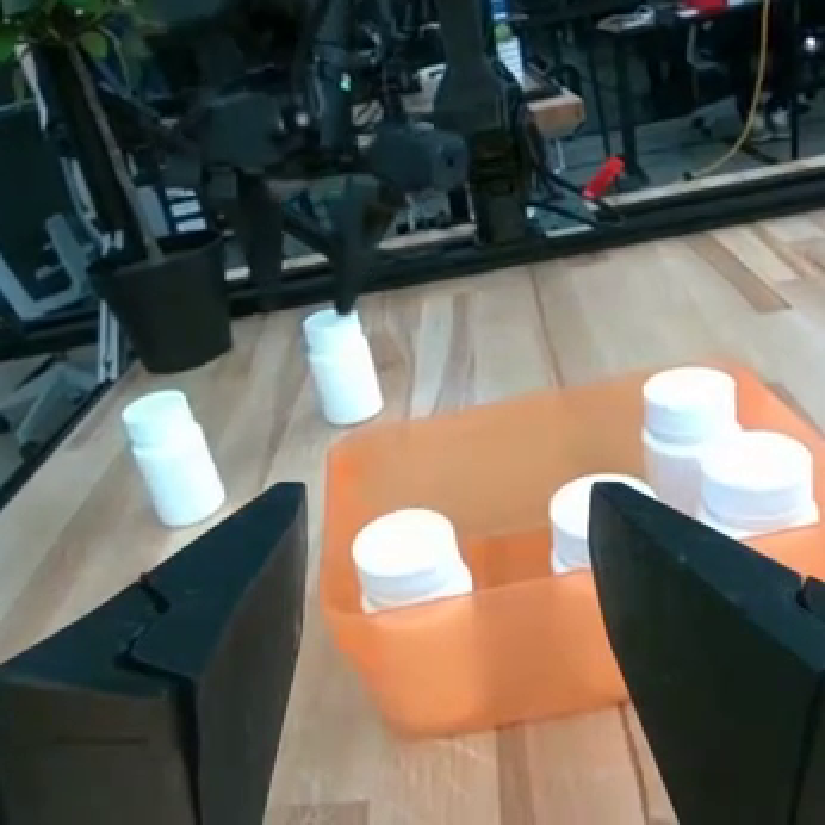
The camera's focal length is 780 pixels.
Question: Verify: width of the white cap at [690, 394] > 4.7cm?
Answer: no

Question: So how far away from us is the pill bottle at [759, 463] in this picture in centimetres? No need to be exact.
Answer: approx. 26cm

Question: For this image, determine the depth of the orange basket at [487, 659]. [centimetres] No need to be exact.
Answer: approx. 25cm

